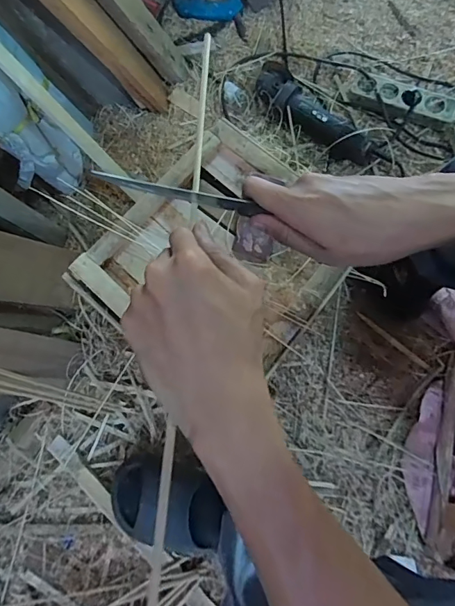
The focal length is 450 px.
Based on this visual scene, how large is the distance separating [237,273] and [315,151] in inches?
26.82

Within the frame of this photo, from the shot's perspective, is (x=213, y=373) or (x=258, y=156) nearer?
(x=213, y=373)

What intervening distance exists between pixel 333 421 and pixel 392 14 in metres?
0.874

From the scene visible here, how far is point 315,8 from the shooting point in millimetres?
929

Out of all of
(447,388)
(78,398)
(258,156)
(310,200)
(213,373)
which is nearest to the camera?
(213,373)

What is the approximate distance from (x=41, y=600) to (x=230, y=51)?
1.030 metres

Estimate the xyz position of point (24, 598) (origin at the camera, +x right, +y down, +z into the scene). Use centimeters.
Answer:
(-31.3, 42.4, 77.6)

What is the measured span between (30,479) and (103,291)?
0.423 meters

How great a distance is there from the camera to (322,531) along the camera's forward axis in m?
0.267

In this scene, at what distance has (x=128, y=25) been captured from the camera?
692mm

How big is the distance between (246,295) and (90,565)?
678mm

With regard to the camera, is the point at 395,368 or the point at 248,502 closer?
the point at 248,502

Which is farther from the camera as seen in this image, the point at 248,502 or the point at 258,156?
the point at 258,156

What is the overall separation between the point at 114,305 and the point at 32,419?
0.367m

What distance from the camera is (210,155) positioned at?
0.595m

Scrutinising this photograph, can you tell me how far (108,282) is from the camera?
523 mm

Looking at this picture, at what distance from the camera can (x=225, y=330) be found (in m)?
0.262

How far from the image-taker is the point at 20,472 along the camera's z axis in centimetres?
77.4

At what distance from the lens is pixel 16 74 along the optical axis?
0.558 metres

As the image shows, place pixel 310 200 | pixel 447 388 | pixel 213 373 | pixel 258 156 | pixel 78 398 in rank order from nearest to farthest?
pixel 213 373 → pixel 310 200 → pixel 258 156 → pixel 78 398 → pixel 447 388

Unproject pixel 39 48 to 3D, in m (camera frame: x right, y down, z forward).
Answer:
(-0.326, -0.439, 0.662)

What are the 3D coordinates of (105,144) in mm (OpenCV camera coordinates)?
(-248, -325, 836)

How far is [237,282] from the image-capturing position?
28.2 centimetres
